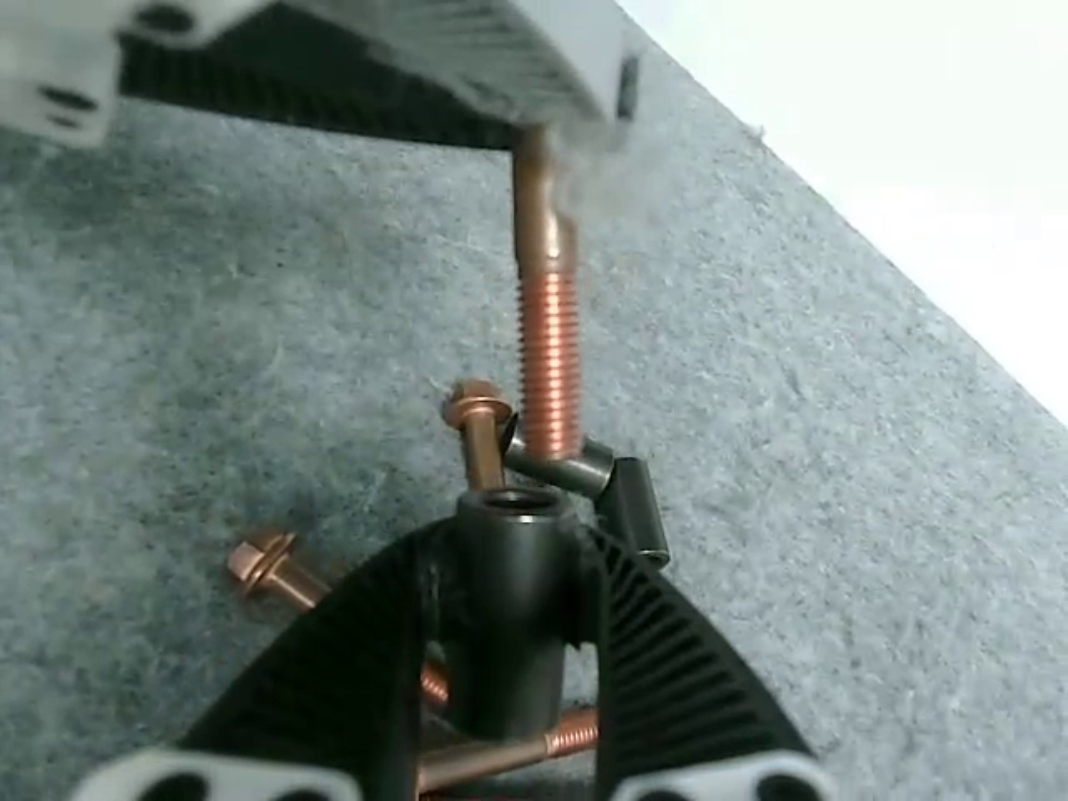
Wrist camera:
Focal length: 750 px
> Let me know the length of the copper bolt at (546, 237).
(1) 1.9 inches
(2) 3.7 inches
(1) 1.9 inches
